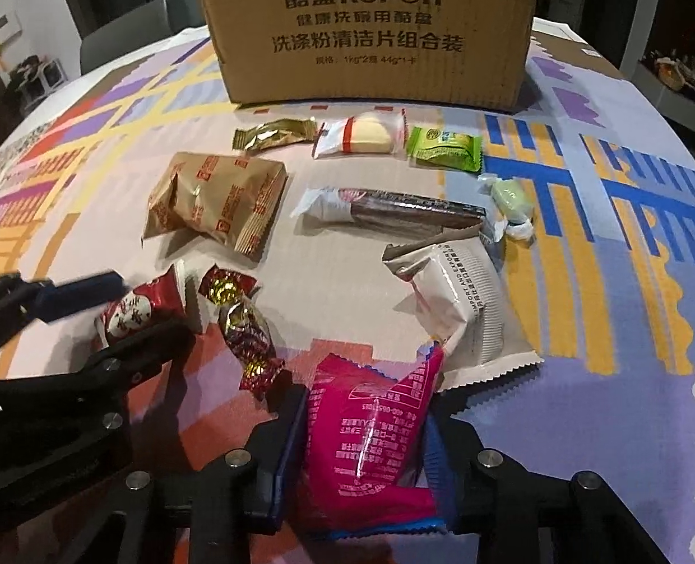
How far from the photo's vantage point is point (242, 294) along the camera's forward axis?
139 millimetres

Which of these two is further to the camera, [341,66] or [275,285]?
[341,66]

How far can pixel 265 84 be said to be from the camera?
23.7 centimetres

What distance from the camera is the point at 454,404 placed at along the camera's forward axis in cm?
12.1

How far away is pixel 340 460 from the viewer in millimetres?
86

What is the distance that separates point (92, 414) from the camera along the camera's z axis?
0.274 feet

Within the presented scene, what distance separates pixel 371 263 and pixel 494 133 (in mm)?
141

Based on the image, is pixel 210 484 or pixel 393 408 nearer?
pixel 210 484

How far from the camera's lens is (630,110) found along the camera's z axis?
0.236 meters

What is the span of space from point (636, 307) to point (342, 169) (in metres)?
0.182

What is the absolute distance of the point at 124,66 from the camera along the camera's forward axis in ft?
1.669

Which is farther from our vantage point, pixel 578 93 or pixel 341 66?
pixel 578 93

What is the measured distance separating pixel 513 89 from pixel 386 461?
0.811 ft

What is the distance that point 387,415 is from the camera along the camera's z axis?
0.090 meters

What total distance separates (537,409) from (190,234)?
196 millimetres

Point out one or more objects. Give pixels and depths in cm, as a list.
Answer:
- pale green sweet (509, 197): 16.4 cm
- long brown bar (397, 211): 15.7 cm
- pale cake (364, 139): 20.0 cm
- white packet (459, 307): 11.3 cm
- bright pink packet (369, 447): 8.6 cm
- green packet (445, 147): 18.6 cm

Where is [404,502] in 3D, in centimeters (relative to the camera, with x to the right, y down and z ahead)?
(1.6, 6.2, 8.3)

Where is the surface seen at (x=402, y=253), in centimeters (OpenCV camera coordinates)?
(2.1, -1.1, 13.0)
